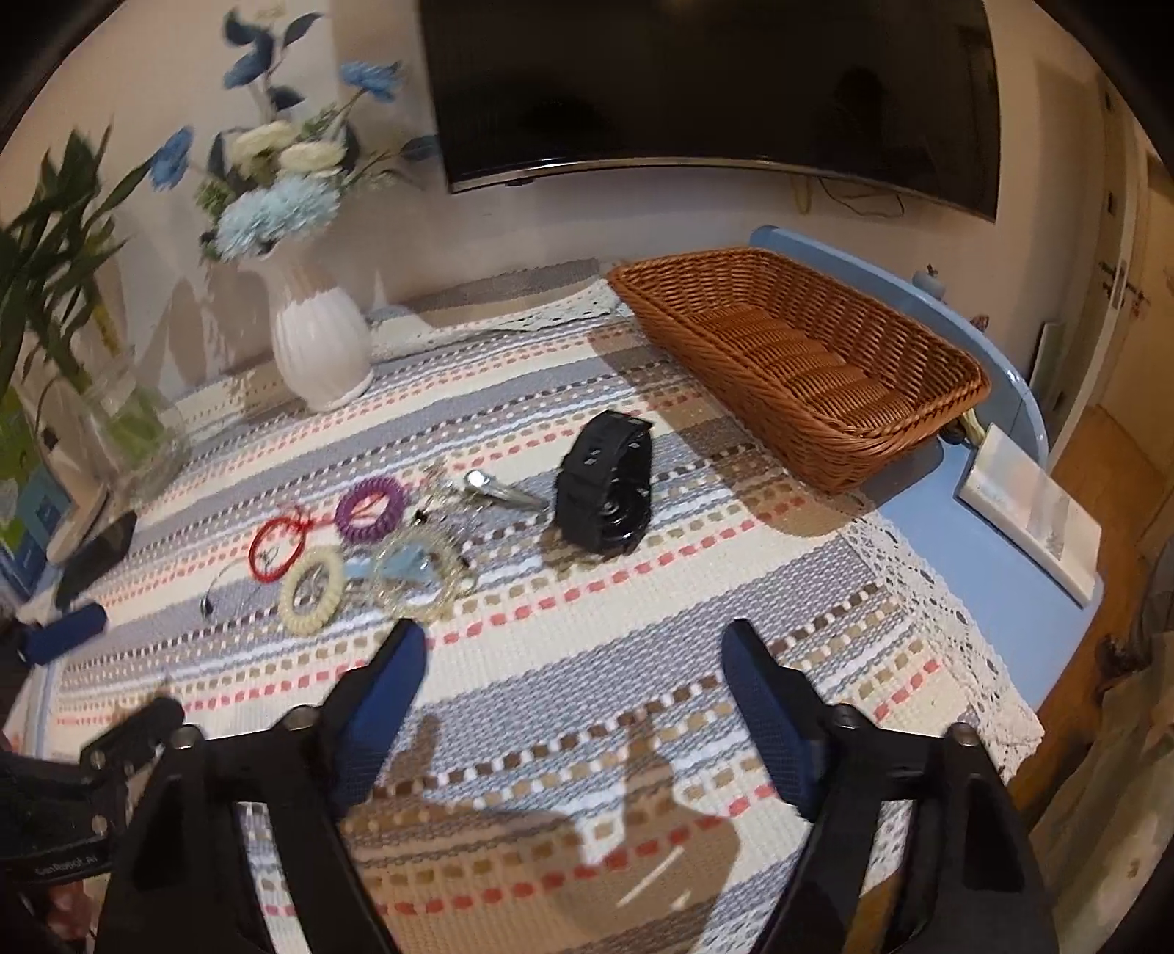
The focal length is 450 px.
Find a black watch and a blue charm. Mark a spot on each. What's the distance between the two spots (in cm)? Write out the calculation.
Black watch: pixel (607, 490), depth ≈ 20.1 cm
Blue charm: pixel (407, 561), depth ≈ 23.7 cm
Difference in the image plane ≈ 11.4 cm
Depth difference = 23.7 - 20.1 = 3.6 cm
Distance = sqrt(difference in the image plane^2 + depth difference^2) = sqrt(11.4^2 + 3.6^2) = 12.0 cm
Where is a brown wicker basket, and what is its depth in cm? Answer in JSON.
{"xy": [800, 353], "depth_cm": 32.0}
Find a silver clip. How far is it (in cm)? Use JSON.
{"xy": [503, 490], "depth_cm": 26.8}
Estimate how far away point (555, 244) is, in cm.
46.1
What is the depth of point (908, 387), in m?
0.27
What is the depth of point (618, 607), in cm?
21.3
